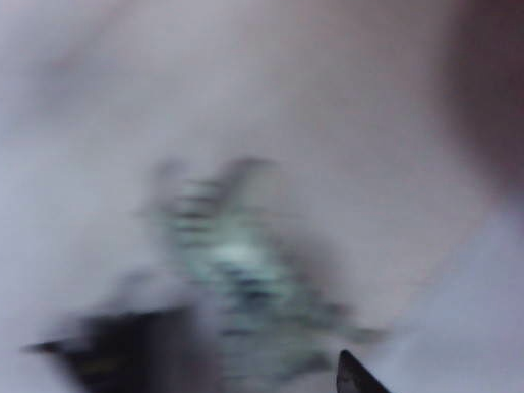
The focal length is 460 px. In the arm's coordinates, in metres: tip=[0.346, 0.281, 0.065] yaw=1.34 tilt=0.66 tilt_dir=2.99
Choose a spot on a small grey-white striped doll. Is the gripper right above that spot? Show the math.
Small grey-white striped doll: at (244, 276)
Where the gripper would land: (179, 327)
Offset right in the picture ≈ 0.018 m
Offset up in the picture ≈ 0.015 m
Picture right, in the arm's axes = (cos(yaw), sin(yaw)) = (cos(1.34), sin(1.34)) = (0.229, 0.973)
Picture up, in the arm's axes = (-sin(yaw), cos(yaw)) = (-0.973, 0.229)
Move = offset right · picture right + offset up · picture up = 0.018 · (0.229, 0.973) + 0.015 · (-0.973, 0.229) = (-0.010, 0.021) m
New position = tip + move = (0.346, 0.281) + (-0.010, 0.021) = (0.336, 0.302) m
Length of the move = √((-0.010)² + 0.021²) = 0.023 m
Lined up (within 0.02 m)? 0.023 ≥ 0.02, so no
